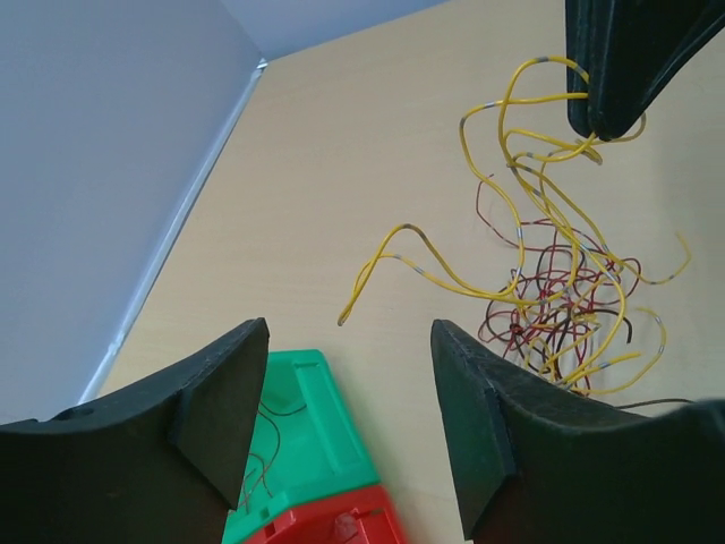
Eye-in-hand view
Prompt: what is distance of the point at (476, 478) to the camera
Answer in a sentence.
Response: The depth is 97 mm.

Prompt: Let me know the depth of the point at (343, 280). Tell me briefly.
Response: Estimated at 432 mm.

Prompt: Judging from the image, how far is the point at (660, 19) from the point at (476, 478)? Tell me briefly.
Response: Looks like 137 mm.

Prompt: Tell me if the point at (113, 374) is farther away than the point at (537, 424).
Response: Yes.

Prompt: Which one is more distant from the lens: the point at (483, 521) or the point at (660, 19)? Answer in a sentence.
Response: The point at (660, 19) is more distant.

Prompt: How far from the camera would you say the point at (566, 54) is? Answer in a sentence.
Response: The point at (566, 54) sits about 138 mm away.

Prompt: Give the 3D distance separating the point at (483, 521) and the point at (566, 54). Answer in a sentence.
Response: That's roughly 135 mm.

